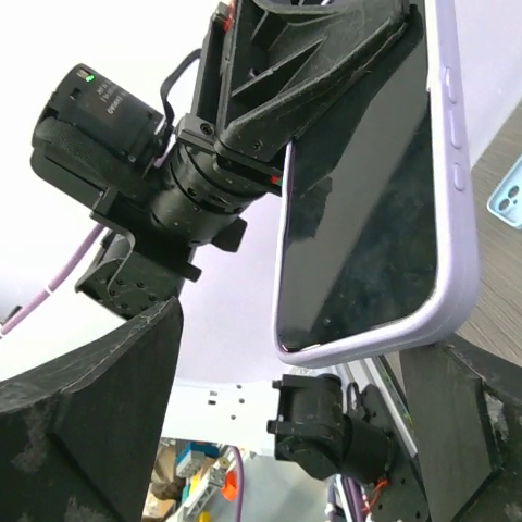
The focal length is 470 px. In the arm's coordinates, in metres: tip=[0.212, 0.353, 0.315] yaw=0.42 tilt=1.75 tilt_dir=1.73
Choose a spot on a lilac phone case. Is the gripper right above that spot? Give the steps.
Lilac phone case: at (461, 218)
Where the gripper would land: (290, 317)
Offset right in the image ≈ 0.061 m
Offset up in the image ≈ -0.024 m, after correcting for the viewing angle (in raw pixels, the point is above the landing spot)
Image right, in the arm's axes = (cos(yaw), sin(yaw)) = (cos(0.42), sin(0.42)) = (0.913, 0.408)
Image up, in the arm's axes = (-sin(yaw), cos(yaw)) = (-0.408, 0.913)
Move = offset right × image right + offset up × image up = 0.061 × (0.913, 0.408) + (-0.024) × (-0.408, 0.913) = (0.065, 0.003) m
Goal = tip + move = (0.212, 0.353) + (0.065, 0.003) = (0.277, 0.356) m
Distance to move = √(0.065² + 0.003²) = 0.065 m
Lined up (within 0.02 m)? 0.065 ≥ 0.02, so no
